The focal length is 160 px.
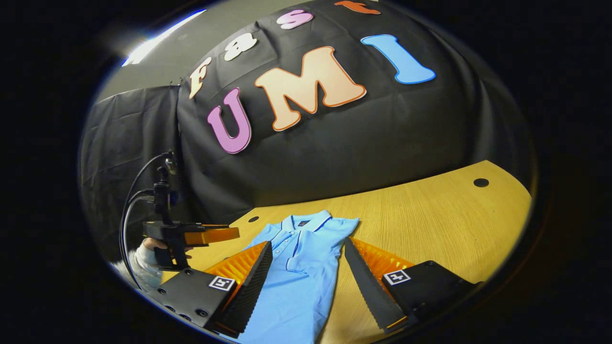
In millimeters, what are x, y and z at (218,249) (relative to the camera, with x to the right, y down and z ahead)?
(-303, 286, 409)

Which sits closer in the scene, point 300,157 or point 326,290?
point 326,290

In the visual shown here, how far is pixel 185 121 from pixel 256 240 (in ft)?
3.136

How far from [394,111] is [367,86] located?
0.127 meters

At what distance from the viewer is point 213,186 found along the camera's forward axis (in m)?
0.784

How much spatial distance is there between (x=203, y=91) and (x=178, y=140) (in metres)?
0.450

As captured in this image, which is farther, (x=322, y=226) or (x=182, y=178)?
(x=182, y=178)

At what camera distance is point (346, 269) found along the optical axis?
0.217 meters

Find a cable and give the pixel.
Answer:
[128, 210]

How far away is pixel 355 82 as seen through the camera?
0.397 meters

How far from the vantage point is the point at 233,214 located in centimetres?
79.2

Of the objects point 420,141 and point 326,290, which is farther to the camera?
point 420,141

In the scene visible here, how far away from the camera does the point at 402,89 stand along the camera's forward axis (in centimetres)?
34.3

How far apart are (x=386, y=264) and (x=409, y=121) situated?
0.479 m

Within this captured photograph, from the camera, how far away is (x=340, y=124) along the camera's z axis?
0.467m

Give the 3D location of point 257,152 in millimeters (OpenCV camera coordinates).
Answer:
(-202, -112, 615)

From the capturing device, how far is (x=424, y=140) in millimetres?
374

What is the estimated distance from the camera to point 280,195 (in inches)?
25.92
